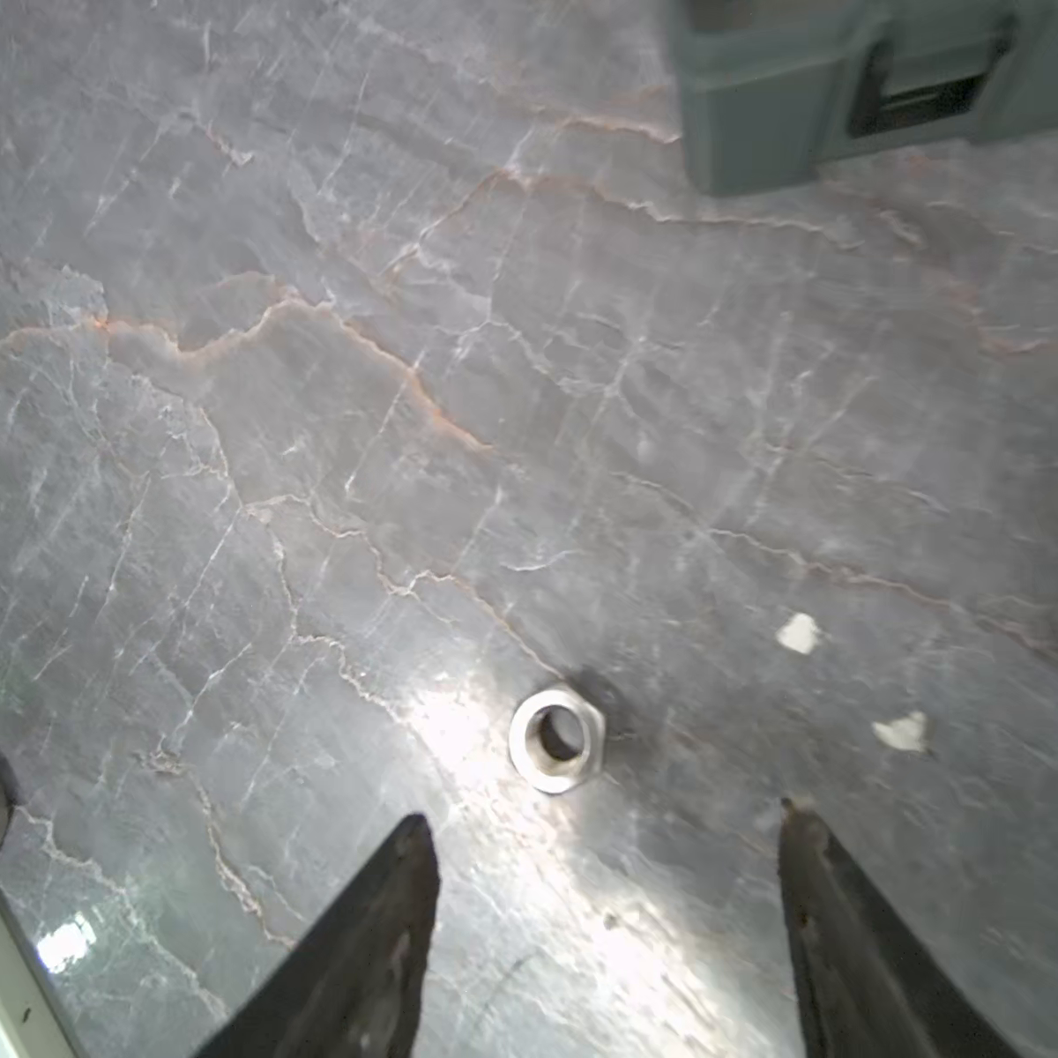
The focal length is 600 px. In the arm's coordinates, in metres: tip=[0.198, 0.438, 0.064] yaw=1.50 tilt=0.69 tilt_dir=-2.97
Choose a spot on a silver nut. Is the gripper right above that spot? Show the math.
Silver nut: pixel (557, 741)
Spot straight below the gripper: (638, 777)
Offset right in the picture: about -0.019 m
Offset up in the picture: about 0.008 m
Picture right, in the arm's axes = (cos(yaw), sin(yaw)) = (cos(1.50), sin(1.50)) = (0.071, 0.997)
Picture up, in the arm's axes = (-sin(yaw), cos(yaw)) = (-0.997, 0.071)
Move = offset right * picture right + offset up * picture up = -0.019 * (0.071, 0.997) + 0.008 * (-0.997, 0.071) = (-0.009, -0.018) m
Target = tip + move = (0.198, 0.438) + (-0.009, -0.018) = (0.189, 0.420) m
Length of the move = sqrt((-0.009)^2 + (-0.018)^2) = 0.02012 m
Lined up (within 0.02 m)? 0.02012 >= 0.02, so no
